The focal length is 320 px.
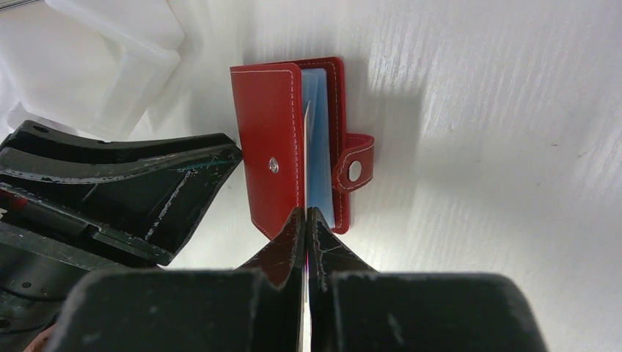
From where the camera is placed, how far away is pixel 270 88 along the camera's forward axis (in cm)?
15.1

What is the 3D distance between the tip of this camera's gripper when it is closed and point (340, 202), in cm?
3.6

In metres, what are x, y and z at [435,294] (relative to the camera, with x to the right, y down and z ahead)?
(0.013, 0.012, 0.033)

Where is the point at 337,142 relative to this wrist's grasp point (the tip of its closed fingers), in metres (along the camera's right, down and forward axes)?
(0.016, -0.034, 0.012)

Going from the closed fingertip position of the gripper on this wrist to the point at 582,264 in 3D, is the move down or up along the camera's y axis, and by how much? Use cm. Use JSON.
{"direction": "down", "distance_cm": 2.1}

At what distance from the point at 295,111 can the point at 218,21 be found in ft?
0.37

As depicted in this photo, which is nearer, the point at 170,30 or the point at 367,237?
the point at 367,237

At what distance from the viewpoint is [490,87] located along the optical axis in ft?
0.44

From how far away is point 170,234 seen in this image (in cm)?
20.1

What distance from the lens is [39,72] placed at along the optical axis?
0.24m

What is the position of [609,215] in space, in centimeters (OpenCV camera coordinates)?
(11.9, 1.5, 12.4)

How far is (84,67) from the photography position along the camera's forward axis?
268 mm

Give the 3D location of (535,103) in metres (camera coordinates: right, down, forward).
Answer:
(0.091, -0.030, 0.127)

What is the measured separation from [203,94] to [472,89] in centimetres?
18.3

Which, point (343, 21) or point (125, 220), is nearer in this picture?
point (343, 21)

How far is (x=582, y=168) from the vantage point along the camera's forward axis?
0.409ft

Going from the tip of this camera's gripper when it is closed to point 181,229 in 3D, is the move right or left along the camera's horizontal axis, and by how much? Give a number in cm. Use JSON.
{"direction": "left", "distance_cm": 8.1}

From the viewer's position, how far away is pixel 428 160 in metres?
0.16

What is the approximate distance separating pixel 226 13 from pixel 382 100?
11.9 cm

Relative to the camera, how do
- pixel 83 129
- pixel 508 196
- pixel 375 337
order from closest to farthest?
pixel 375 337, pixel 508 196, pixel 83 129

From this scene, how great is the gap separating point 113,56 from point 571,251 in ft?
1.18

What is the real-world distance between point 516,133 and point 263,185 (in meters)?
0.13

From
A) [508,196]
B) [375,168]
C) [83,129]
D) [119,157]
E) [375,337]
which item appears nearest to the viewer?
[375,337]

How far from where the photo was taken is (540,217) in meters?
0.14

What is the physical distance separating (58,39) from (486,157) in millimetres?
327

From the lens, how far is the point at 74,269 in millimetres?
176
